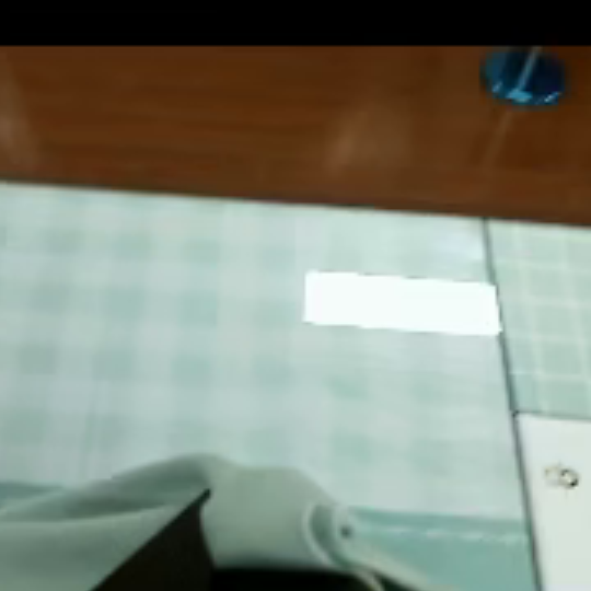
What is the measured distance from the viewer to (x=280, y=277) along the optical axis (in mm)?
836

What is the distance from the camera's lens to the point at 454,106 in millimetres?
1026

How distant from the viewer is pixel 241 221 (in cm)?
87.4

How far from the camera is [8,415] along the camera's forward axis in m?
0.702

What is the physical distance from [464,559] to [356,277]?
12.60 inches

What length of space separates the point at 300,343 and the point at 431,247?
20.4cm

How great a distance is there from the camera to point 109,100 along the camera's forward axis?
3.152 ft

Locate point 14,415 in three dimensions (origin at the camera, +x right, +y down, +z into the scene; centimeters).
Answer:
(-27.2, 11.6, 70.3)

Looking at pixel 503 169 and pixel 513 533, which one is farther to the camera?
pixel 503 169

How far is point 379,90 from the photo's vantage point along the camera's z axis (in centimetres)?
102.7

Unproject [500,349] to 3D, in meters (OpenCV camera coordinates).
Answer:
(0.216, 0.058, 0.819)

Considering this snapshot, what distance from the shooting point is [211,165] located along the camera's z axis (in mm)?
918

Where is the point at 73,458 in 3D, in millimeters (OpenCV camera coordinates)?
(-209, 153, 687)

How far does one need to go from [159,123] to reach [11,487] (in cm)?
49.3

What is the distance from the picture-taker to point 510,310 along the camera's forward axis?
0.850 m

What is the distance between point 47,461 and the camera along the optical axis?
0.680m

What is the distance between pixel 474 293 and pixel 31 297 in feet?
1.582

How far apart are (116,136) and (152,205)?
11.9 cm

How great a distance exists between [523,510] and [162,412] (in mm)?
357
